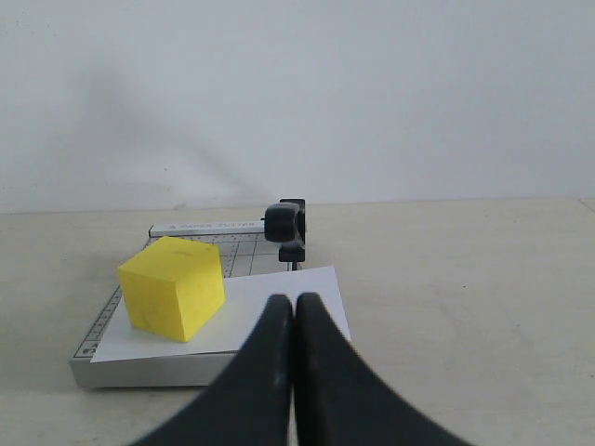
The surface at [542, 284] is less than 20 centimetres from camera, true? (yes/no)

No.

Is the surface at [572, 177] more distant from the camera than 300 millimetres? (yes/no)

Yes.

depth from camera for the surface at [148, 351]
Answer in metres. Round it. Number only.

0.38

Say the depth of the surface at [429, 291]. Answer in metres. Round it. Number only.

0.49

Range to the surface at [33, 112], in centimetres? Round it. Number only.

66

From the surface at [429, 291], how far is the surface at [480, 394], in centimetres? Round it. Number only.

14

